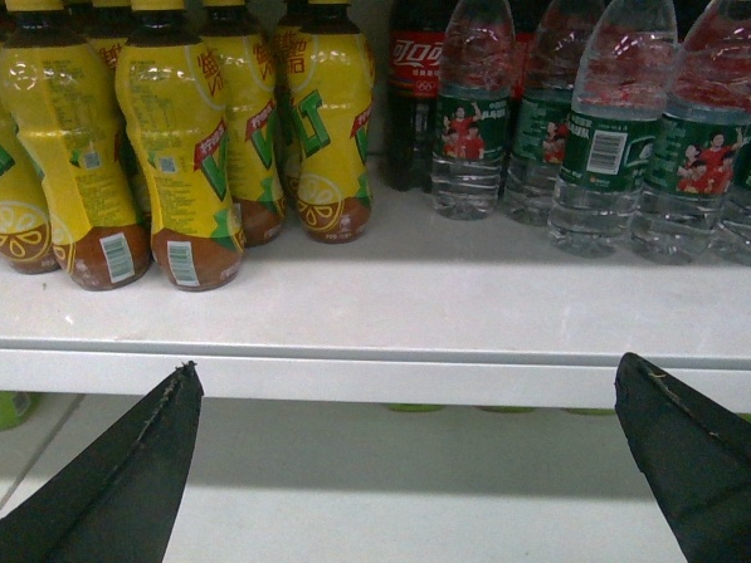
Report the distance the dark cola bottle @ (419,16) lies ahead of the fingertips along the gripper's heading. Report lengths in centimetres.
43.4 cm.
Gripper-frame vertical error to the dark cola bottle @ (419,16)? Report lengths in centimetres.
4.0 cm up.
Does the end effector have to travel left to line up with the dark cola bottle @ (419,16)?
no
